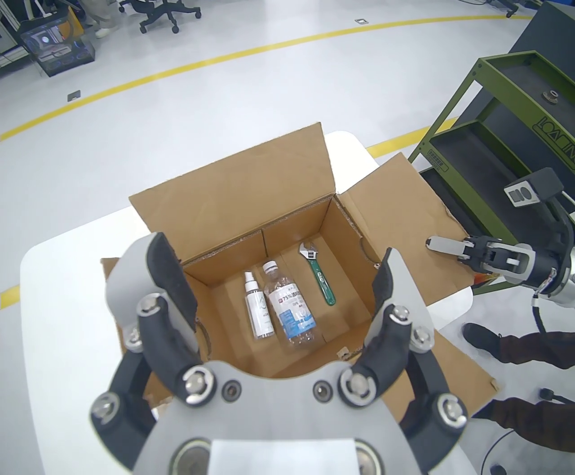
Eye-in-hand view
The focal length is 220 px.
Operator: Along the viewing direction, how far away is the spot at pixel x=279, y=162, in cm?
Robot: About 29.3 cm.
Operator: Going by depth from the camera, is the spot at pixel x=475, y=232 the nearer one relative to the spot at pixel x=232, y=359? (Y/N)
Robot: N.
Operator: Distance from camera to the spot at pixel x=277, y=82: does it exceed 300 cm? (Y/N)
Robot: N.
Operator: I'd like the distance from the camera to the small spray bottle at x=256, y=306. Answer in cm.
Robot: About 40.5 cm.
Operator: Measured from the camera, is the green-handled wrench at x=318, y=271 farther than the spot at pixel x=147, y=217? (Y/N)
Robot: Y.
